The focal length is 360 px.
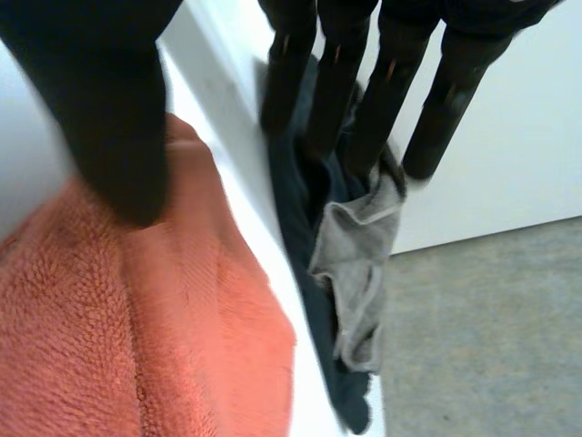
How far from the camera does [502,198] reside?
74.9 centimetres

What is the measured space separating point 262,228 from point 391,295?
55.0 cm

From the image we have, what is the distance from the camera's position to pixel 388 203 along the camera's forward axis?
506mm

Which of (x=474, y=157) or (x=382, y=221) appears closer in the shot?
(x=382, y=221)

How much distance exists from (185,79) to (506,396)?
0.64 meters

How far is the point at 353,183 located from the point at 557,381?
1.449 feet

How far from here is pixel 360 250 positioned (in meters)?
0.51

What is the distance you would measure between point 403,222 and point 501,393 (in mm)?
377

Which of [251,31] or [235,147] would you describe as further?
[251,31]

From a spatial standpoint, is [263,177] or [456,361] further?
[456,361]

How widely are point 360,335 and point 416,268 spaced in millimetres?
426

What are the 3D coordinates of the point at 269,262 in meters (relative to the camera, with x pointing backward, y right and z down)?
(-0.312, -0.016, 0.041)

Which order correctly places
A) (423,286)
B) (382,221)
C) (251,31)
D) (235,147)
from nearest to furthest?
(235,147)
(251,31)
(382,221)
(423,286)

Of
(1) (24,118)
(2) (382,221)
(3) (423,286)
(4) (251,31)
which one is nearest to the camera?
(1) (24,118)

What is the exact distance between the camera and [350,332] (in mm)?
409

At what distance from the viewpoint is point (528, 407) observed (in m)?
0.54

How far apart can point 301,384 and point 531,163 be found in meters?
0.65

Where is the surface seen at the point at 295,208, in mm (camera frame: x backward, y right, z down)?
(-369, 7, -8)

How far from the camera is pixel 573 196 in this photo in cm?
71.5

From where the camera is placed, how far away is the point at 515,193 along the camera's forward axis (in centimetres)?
73.7

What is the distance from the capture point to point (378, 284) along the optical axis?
462mm

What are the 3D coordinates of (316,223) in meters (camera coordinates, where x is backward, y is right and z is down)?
(-0.392, 0.031, 0.009)

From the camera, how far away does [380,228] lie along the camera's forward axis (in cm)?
51.8
